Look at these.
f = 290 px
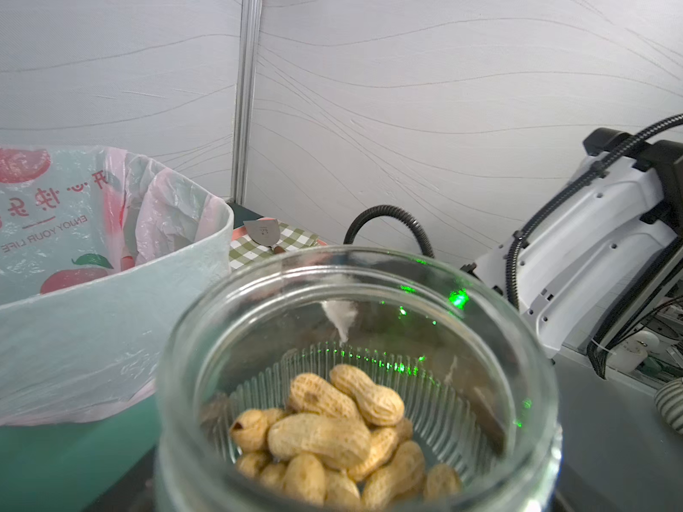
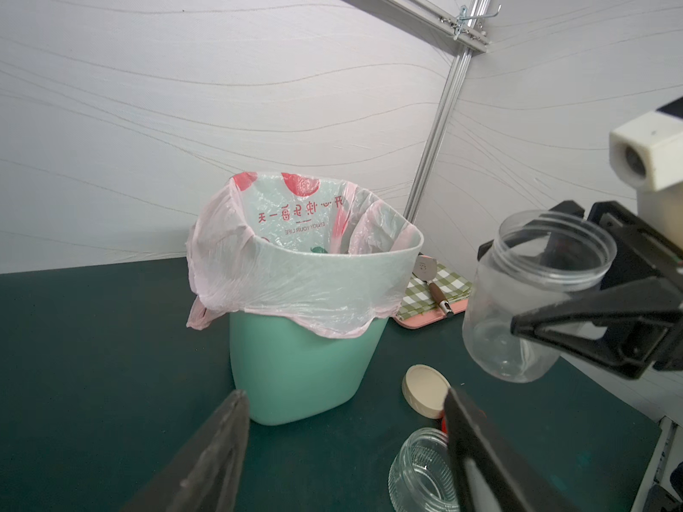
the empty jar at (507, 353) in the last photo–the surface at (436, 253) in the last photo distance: 778 millimeters
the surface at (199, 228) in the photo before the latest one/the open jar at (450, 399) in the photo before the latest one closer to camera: the open jar at (450, 399) in the photo before the latest one
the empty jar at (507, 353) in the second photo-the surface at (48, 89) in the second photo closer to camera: the empty jar at (507, 353) in the second photo
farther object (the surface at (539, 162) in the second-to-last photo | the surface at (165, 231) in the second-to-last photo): the surface at (539, 162) in the second-to-last photo
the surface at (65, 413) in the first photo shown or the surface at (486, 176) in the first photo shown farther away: the surface at (486, 176) in the first photo shown
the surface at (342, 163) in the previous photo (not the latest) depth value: 762 millimeters
